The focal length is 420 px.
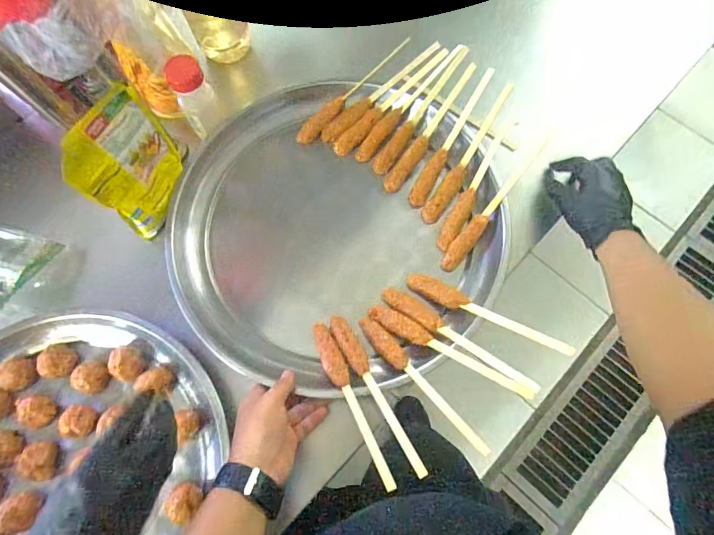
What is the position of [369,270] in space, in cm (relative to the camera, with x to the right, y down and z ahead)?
(1.8, 0.3, 57.7)

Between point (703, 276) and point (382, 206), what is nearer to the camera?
point (382, 206)

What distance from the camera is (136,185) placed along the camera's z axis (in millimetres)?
536

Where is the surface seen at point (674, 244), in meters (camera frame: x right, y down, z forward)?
(1.137, -0.083, 1.521)

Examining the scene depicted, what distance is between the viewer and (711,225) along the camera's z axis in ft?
5.00

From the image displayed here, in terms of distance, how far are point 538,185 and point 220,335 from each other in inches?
19.28

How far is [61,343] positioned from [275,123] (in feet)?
1.34

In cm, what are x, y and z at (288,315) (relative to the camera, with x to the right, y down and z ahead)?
(-9.0, 6.3, 56.2)

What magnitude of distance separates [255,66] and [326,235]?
33.7 centimetres

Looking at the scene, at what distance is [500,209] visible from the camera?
0.56 m

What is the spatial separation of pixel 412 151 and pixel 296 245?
0.698 ft

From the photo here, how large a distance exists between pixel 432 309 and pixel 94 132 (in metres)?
0.45

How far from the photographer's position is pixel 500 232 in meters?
0.55

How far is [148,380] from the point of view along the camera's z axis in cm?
51.0

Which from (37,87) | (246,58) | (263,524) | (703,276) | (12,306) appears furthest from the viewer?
(703,276)

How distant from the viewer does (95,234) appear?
0.61m

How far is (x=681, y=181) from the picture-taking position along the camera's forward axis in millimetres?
1728

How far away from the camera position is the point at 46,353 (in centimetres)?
52.5

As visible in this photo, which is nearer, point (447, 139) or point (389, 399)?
point (389, 399)

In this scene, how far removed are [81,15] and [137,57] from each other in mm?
166

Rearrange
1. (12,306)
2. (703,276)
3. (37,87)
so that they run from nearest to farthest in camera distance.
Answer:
(37,87) < (12,306) < (703,276)

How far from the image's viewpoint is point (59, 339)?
21.05 inches
